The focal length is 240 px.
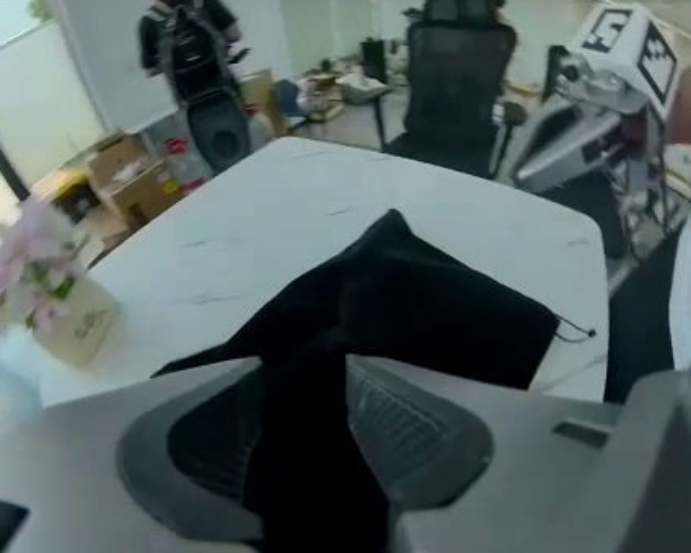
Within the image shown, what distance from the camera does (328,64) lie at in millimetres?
3260

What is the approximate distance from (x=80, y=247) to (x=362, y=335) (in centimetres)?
33.9

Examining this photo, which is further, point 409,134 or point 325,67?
point 325,67

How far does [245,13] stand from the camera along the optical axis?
5.482 feet

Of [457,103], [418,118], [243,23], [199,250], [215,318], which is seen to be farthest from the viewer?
[243,23]

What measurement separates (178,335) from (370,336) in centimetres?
22.2

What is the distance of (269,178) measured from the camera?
0.440 metres

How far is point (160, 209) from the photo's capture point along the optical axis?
1435 mm

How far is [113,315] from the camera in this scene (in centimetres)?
25.5

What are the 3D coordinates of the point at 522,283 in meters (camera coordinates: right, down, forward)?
(0.206, 0.013, 0.266)

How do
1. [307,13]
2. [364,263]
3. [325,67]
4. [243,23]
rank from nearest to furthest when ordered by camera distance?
[364,263] < [243,23] < [307,13] < [325,67]

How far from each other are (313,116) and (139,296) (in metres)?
3.826

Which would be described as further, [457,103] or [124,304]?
[457,103]

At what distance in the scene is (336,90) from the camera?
11.182 feet

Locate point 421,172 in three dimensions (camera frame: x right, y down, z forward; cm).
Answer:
(14.0, -18.2, 41.3)

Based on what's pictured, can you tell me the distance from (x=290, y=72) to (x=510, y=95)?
3.726 meters

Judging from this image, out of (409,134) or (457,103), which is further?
(409,134)

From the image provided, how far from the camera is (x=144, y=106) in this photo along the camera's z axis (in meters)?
1.427

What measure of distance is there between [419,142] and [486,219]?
39.34 inches

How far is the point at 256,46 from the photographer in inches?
80.38

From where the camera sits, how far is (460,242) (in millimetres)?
309

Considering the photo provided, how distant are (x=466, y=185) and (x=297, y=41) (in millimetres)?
3906

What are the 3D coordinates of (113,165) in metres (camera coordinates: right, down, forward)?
(-1.736, -0.790, 1.230)
